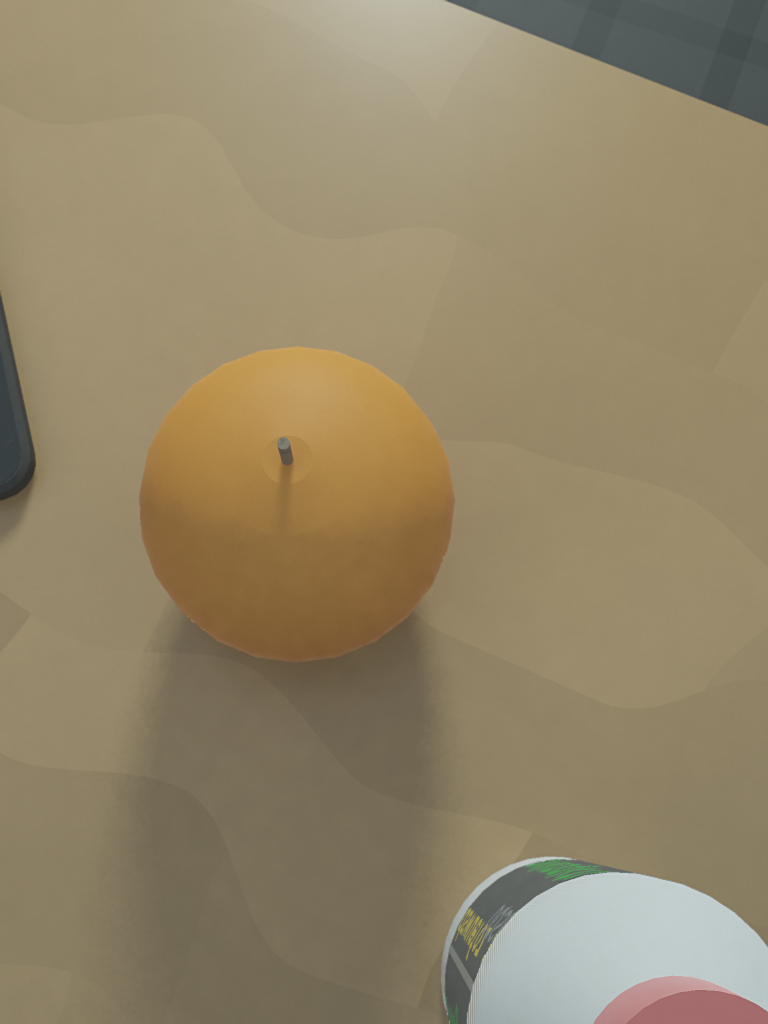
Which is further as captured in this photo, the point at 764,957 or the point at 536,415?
the point at 536,415

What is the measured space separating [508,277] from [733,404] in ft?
0.23

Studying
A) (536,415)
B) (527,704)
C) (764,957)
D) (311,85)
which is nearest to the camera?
(764,957)

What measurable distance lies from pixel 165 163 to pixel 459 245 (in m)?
0.09

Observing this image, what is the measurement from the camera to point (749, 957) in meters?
0.17

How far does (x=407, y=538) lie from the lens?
0.23 meters

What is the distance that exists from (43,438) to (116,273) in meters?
0.05

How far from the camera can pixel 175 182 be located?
314 millimetres

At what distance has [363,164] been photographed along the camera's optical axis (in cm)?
31.6

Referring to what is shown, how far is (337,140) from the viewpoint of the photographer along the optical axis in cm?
31.8

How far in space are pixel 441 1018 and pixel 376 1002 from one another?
0.02 metres

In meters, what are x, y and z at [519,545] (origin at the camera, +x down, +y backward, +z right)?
(0.009, -0.286, 0.036)

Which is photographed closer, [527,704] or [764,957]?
[764,957]

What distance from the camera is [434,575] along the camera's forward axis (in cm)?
24.5

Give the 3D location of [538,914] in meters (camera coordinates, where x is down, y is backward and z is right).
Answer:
(0.067, -0.180, 0.026)

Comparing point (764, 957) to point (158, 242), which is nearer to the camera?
point (764, 957)

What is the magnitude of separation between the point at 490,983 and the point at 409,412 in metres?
0.12

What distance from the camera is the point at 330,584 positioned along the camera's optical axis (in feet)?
0.73

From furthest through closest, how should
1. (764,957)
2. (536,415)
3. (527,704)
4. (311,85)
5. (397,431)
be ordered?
1. (311,85)
2. (536,415)
3. (527,704)
4. (397,431)
5. (764,957)

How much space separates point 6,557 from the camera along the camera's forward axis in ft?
0.93

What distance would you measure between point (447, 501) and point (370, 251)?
0.326 ft

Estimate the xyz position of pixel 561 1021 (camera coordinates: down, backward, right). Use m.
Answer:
(0.075, -0.161, 0.026)

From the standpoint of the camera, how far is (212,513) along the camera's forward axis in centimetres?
22.3
